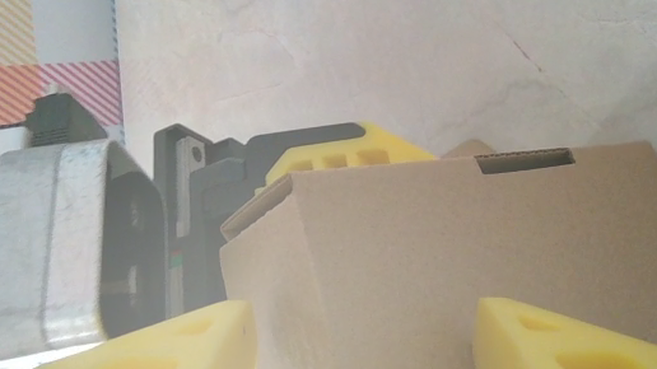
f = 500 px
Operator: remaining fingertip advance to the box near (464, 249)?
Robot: 0.011 m
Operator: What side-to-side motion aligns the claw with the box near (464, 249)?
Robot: Right by 0.020 m
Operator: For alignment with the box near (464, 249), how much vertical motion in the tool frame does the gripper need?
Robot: Up by 0.009 m
